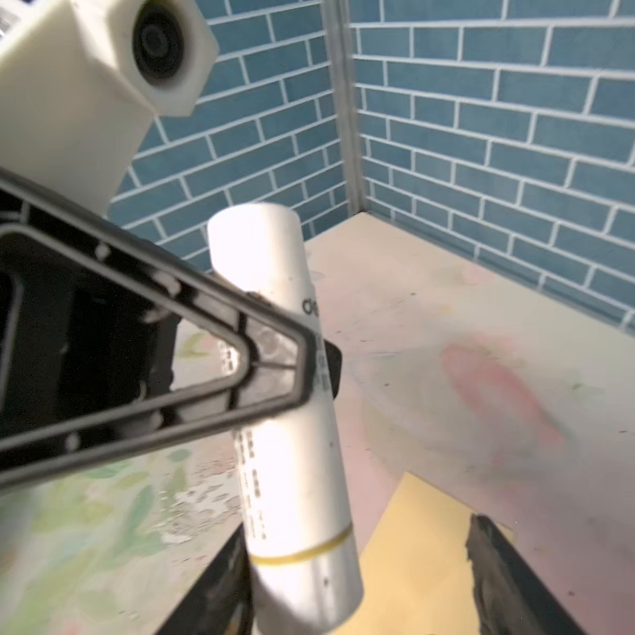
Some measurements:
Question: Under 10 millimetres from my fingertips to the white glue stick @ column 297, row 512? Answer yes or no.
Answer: No.

